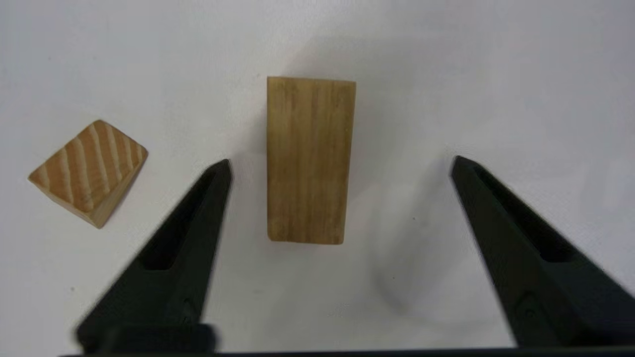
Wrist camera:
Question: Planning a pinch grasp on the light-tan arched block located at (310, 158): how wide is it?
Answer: 2.9 cm

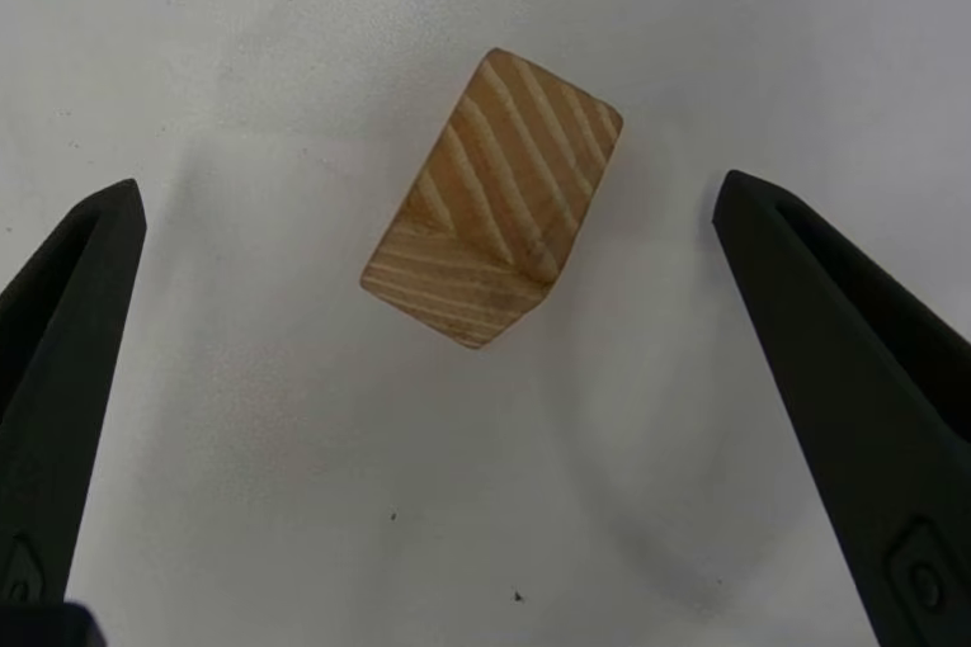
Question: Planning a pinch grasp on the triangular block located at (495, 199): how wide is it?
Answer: 2.5 cm

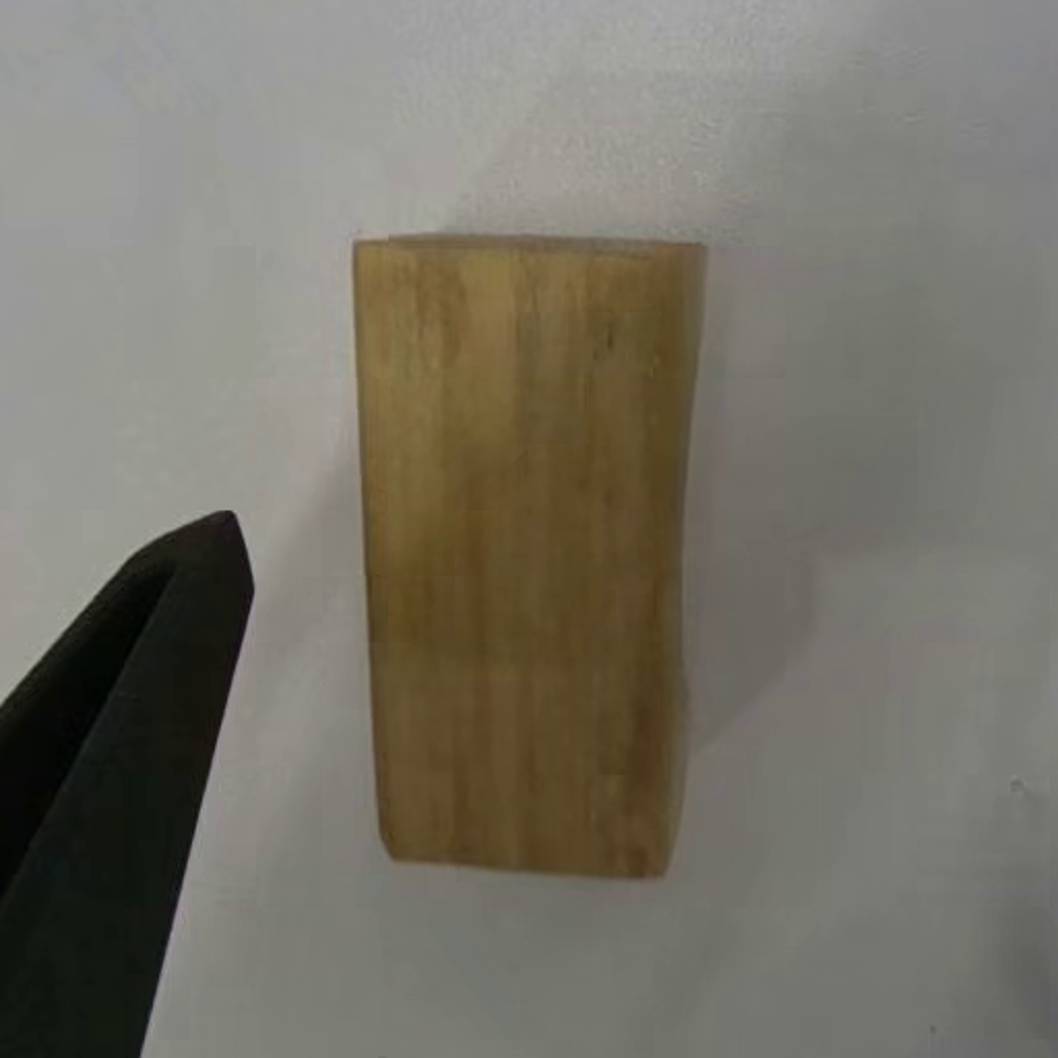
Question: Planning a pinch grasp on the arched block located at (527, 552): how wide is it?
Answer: 3.0 cm

